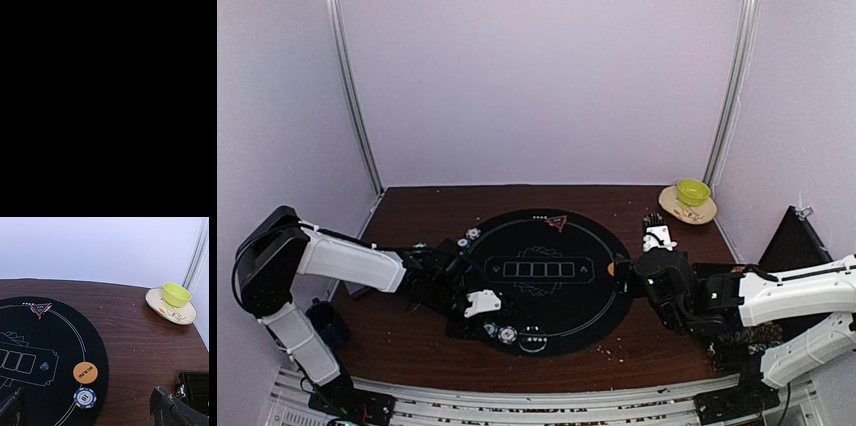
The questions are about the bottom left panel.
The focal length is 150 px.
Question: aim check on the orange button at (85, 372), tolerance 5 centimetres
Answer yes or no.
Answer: No

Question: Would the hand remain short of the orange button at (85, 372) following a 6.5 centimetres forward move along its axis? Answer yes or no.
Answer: Yes

